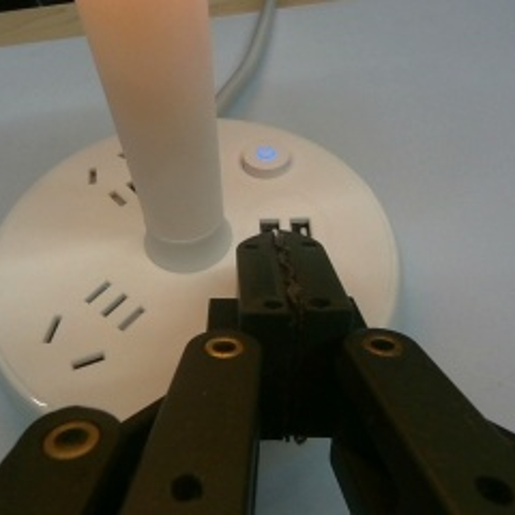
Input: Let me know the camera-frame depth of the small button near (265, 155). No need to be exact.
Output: 0.15m from the camera.
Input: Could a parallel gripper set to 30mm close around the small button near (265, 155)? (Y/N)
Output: Y
